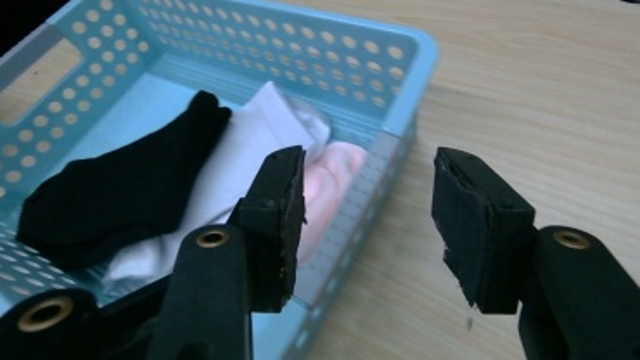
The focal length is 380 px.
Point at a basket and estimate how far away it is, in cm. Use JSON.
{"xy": [168, 38], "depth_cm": 34.0}
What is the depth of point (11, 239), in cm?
24.5
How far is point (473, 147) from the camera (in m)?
0.248
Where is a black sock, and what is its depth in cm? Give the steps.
Location: (109, 203)
Opposite edges: (32, 245), (213, 147)
Size in pixels = sqrt((213 - 32)^2 + (245 - 147)^2) = 206 px
Actual size: about 13.7 cm
Distance from the camera = focal length * actual size / size in pixels = 380 * 13.7 / 206 = 25.3 cm
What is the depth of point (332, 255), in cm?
14.3
